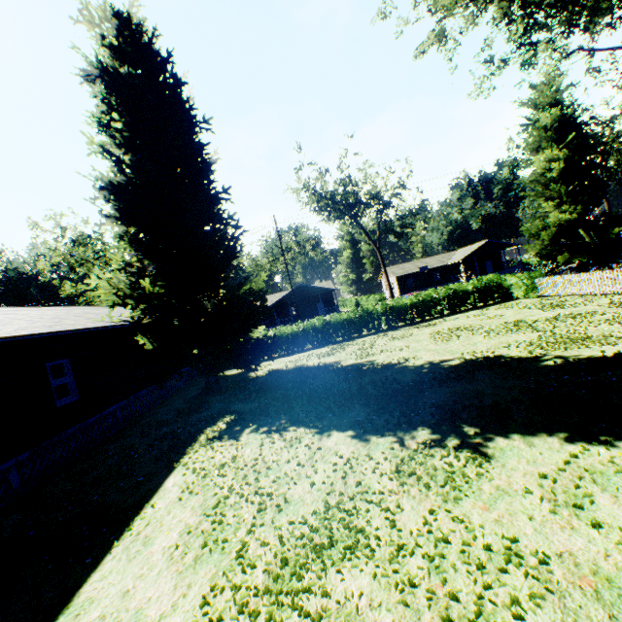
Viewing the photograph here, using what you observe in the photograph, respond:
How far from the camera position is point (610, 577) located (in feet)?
10.4

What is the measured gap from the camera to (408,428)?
7.40 metres

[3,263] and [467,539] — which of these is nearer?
[467,539]

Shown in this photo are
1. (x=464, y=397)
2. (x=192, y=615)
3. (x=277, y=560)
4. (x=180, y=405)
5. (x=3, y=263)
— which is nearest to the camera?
(x=192, y=615)

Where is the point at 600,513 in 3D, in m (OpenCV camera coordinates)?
(3.65, 2.56, 3.92)

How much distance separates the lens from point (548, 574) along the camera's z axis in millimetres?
3344

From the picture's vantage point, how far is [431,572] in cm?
369

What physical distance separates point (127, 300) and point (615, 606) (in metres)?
15.4

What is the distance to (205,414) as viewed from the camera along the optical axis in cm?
1286

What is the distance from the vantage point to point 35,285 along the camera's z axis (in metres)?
74.2

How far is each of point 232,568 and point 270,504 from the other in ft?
4.40

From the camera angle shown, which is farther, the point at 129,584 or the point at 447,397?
the point at 447,397

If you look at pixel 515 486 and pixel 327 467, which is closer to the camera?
pixel 515 486

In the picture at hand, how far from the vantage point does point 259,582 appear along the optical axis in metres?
4.13

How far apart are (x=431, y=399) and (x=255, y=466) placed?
5.05 meters

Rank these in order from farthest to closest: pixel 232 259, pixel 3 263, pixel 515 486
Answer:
1. pixel 3 263
2. pixel 232 259
3. pixel 515 486

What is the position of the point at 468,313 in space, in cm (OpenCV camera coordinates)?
(1141, 18, 2247)

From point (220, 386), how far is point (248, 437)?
8216 mm

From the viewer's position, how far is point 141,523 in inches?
243

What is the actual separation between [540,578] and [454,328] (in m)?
15.9

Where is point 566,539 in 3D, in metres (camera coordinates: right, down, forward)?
(3.02, 2.71, 3.69)

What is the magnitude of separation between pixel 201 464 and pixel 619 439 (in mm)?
8796

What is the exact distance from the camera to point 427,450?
6.23 m
